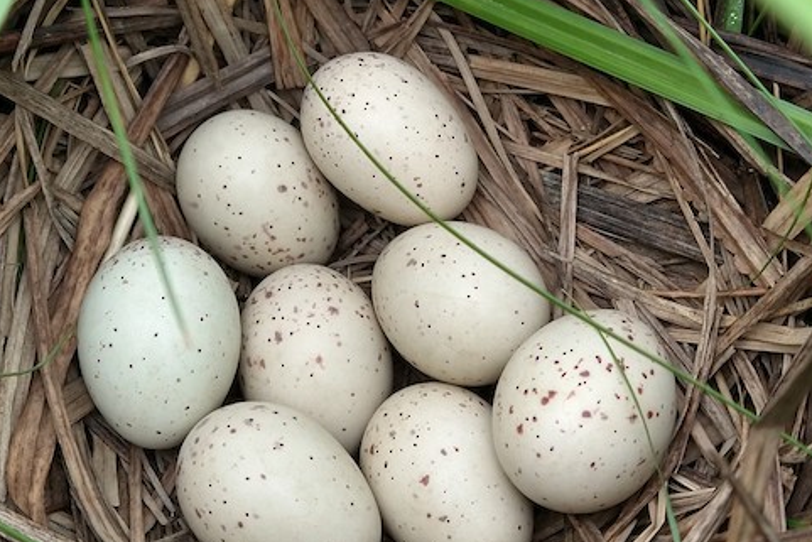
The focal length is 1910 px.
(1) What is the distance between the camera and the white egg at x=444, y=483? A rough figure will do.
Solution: 33 cm
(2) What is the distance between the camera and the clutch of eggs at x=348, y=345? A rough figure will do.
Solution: 35 cm
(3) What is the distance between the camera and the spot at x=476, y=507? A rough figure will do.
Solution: 33 cm
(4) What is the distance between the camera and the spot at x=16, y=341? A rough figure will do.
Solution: 34 cm
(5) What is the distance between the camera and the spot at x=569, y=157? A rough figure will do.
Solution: 36 cm
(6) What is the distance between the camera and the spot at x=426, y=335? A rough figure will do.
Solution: 35 cm
